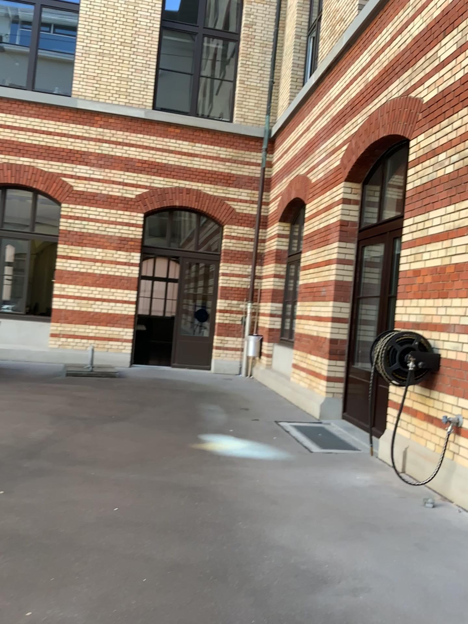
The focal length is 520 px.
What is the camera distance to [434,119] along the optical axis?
4.73m

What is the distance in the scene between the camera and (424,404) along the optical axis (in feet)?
14.9

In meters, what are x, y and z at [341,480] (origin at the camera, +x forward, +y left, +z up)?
(4.25, -0.87, -1.38)

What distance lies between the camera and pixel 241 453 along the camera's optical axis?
4.87m

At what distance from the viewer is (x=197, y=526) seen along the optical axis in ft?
10.5

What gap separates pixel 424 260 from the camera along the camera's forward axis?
4.65 meters

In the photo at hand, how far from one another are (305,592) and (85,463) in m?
2.31

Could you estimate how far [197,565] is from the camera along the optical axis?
2727mm

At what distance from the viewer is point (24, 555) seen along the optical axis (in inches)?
107

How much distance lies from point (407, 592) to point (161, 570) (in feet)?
4.05

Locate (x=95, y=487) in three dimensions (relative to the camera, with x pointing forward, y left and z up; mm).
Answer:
(3740, 1002, -1270)

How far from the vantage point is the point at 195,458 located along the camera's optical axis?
461 cm

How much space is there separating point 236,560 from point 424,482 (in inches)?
82.2

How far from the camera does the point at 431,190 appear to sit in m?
4.63

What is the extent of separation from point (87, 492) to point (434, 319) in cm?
311

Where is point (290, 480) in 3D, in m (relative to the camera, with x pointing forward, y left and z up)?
(4.18, -0.44, -1.36)

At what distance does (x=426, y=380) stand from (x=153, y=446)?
2.53 meters
